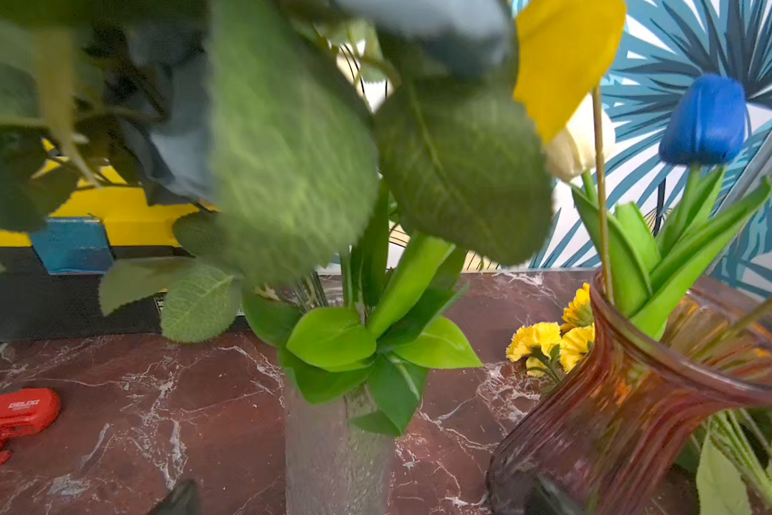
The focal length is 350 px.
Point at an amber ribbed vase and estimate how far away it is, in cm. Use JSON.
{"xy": [603, 434], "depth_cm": 21.6}
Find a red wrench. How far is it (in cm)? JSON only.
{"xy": [18, 413], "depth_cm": 32.1}
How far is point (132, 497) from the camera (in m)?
0.295
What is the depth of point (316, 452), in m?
0.214
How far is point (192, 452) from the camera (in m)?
0.329
